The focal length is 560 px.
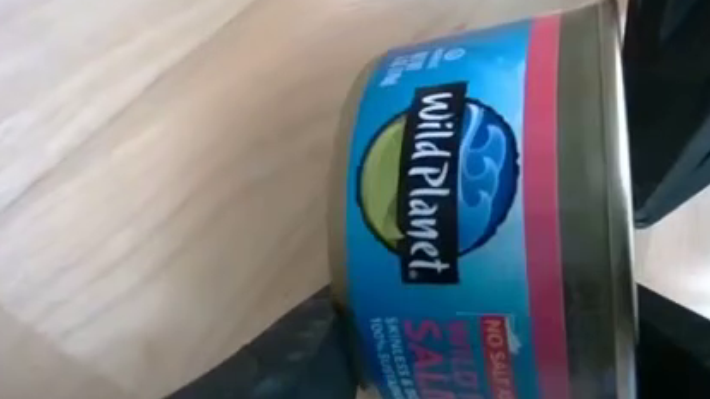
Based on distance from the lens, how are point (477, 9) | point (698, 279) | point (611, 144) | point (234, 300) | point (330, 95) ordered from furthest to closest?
1. point (698, 279)
2. point (477, 9)
3. point (330, 95)
4. point (234, 300)
5. point (611, 144)

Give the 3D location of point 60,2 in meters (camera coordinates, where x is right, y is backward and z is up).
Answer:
(-0.043, -0.087, 0.029)

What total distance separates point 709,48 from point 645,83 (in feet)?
0.047

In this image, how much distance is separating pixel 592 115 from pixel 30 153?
77mm

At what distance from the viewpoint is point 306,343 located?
0.251 ft

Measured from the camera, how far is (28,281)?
0.079 metres

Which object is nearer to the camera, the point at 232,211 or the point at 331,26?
the point at 232,211

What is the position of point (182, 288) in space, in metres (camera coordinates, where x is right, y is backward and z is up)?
(-0.027, -0.091, -0.014)

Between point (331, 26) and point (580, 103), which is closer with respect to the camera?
point (580, 103)

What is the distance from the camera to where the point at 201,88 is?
99 mm

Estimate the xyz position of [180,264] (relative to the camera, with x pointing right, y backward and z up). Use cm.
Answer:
(-2.7, -9.2, -1.0)

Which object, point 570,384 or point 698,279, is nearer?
point 570,384

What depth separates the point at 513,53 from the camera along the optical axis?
3.24 inches

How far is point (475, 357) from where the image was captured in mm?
80

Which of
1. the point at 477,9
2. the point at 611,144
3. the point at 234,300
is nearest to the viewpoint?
the point at 611,144

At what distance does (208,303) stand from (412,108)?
4.6 cm

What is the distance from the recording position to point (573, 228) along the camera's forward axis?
0.233 feet

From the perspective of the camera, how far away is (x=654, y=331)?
7.4 cm

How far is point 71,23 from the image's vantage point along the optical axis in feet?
0.288

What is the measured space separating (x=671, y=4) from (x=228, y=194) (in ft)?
0.347

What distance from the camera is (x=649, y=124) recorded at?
0.383ft

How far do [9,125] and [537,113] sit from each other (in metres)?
0.072

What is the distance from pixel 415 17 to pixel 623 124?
0.077 m
